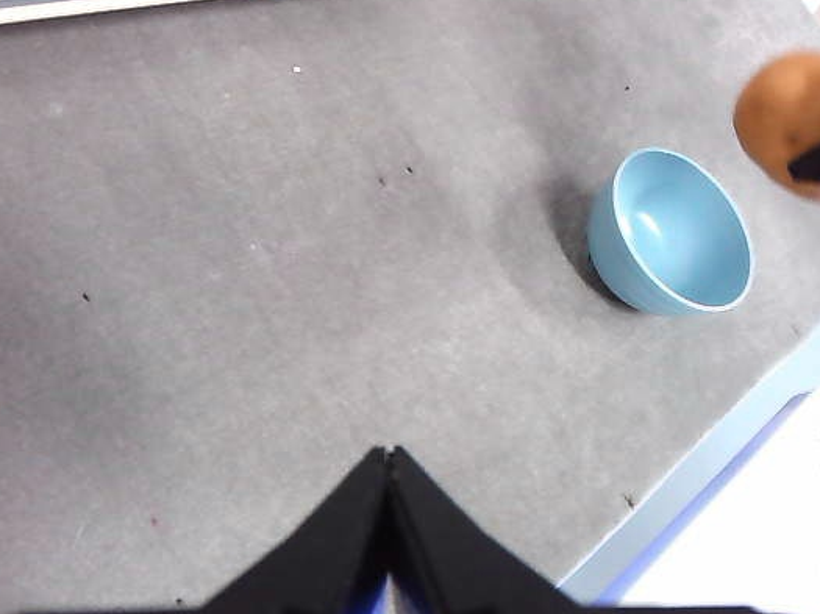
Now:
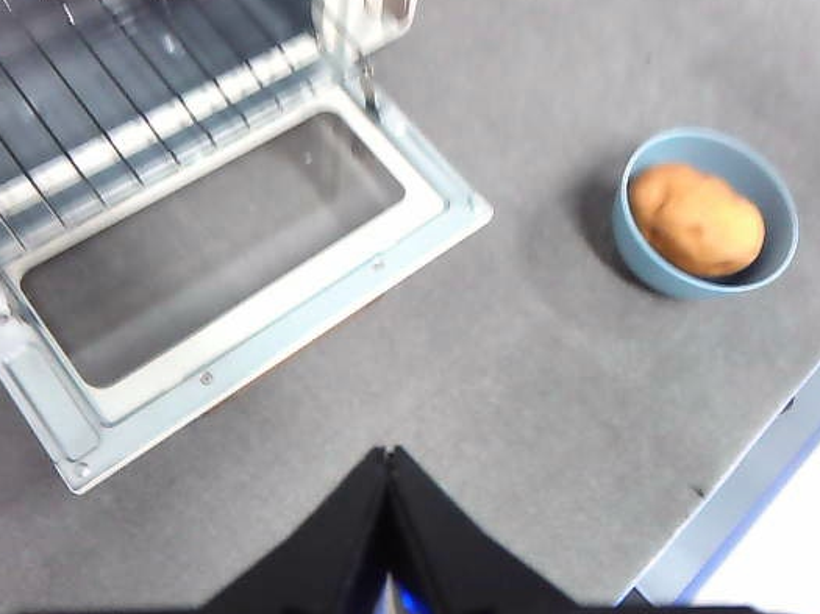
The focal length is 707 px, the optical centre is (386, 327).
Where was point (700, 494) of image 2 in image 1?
[630, 504]
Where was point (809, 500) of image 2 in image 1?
[721, 529]
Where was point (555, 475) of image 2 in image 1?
[501, 457]
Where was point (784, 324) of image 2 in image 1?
[715, 359]
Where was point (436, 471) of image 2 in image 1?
[384, 427]
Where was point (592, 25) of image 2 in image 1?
[583, 40]
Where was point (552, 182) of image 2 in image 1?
[531, 170]
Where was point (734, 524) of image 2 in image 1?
[653, 540]
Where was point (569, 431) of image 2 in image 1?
[519, 416]
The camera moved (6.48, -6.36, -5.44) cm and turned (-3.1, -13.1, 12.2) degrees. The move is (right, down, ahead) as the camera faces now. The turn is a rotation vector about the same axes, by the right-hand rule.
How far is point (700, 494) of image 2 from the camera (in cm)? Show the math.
Same point in image 1: (630, 504)
Lens distortion: small
With the camera's turn undone = (630, 504) rotated by (3.1, 13.1, -12.2) degrees = (858, 403)
Parallax in x = 858 - 700 = 158 px
Pixels from centre = 858 - 386 = 472 px
Depth = (focal length * move right - pixels from centre * move ahead) / parallax = (707 * 6.48 - 472 * (-5.44)) / 158 = (4581.36 - (-2567.68)) / 158 = 7149.04 / 158 = 45.2 cm
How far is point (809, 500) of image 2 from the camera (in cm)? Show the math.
Same point in image 1: (721, 529)
Lens distortion: small
With the camera's turn undone = (721, 529) rotated by (3.1, 13.1, -12.2) degrees = (979, 412)
Parallax in x = 979 - 809 = 170 px
Pixels from centre = 979 - 386 = 593 px
Depth = (focal length * move right - pixels from centre * move ahead) / parallax = (707 * 6.48 - 593 * (-5.44)) / 170 = (4581.36 - (-3225.92)) / 170 = 7807.28 / 170 = 45.9 cm
